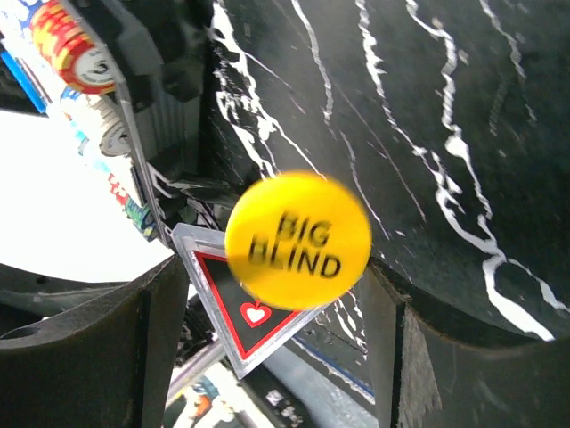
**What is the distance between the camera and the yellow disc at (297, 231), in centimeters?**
Around 12.2 cm

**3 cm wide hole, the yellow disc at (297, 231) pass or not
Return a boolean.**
False

